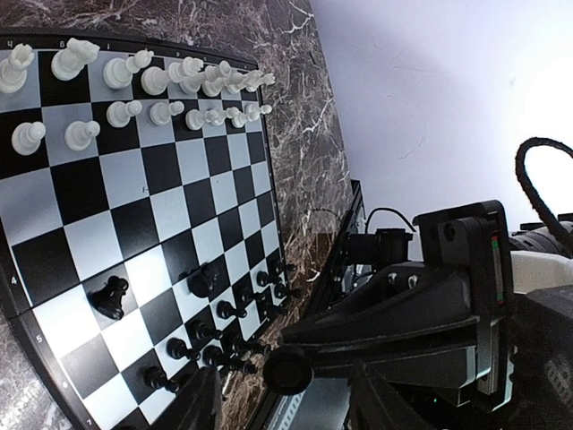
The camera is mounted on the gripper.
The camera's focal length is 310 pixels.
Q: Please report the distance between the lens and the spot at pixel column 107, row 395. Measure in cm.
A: about 14.6 cm
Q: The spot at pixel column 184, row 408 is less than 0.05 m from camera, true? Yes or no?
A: no
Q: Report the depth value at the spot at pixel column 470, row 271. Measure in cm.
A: about 10.3 cm
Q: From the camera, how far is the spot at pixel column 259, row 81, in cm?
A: about 27.7 cm
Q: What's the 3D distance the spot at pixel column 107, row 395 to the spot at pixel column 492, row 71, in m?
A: about 0.762 m
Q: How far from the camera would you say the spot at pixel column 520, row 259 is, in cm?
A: about 10.4 cm
